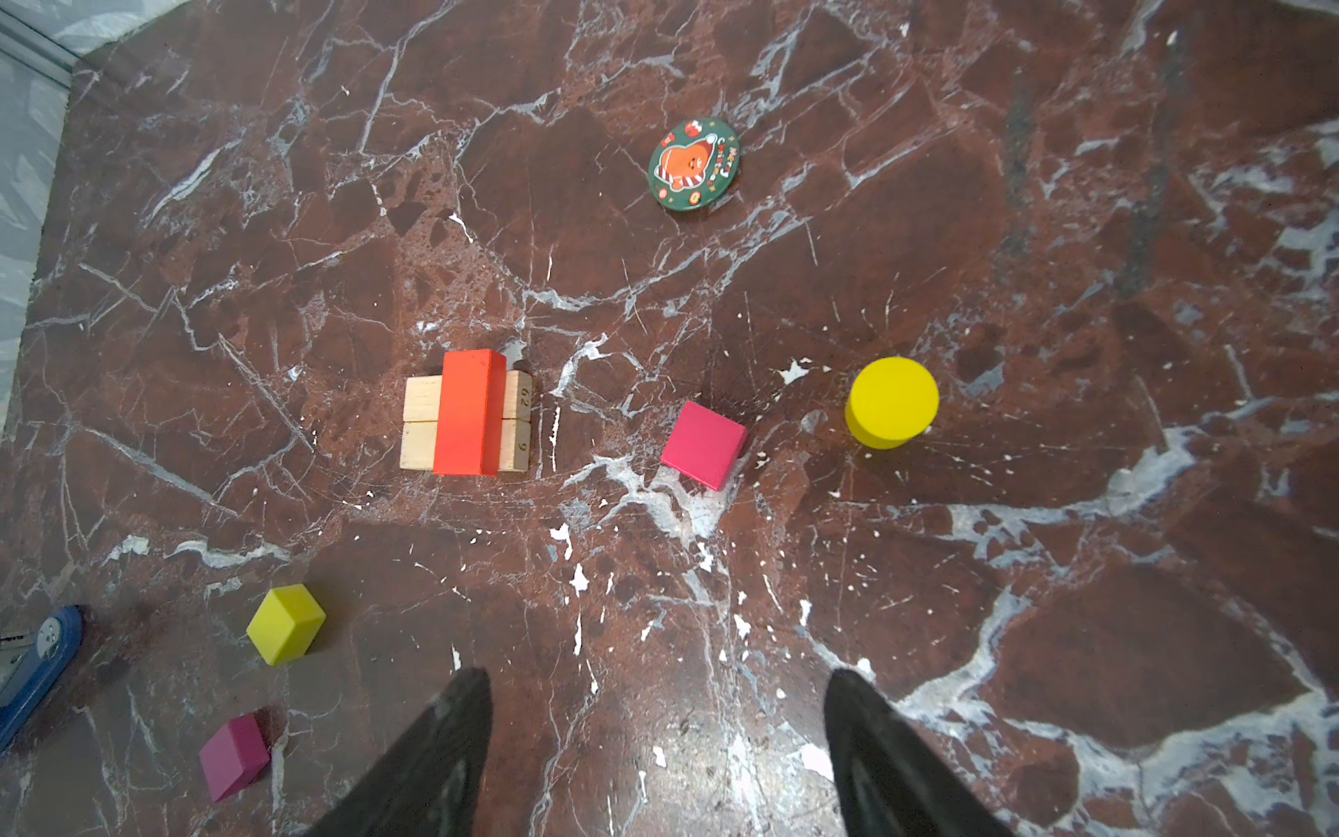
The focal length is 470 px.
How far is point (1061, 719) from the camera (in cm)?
17.4
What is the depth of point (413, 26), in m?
0.340
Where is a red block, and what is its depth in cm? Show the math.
Pixel: (471, 370)
Opposite edges: (439, 410), (501, 416)
Size in pixels = sqrt((501 - 439)**2 + (416 - 410)**2) = 62 px
Real size ~ 3.2 cm
Depth = focal length * real size / size in pixels = 470 * 3.2 / 62 = 24.3 cm
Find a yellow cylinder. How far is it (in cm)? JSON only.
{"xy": [895, 393], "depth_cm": 17.8}
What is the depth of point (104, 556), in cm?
36.3
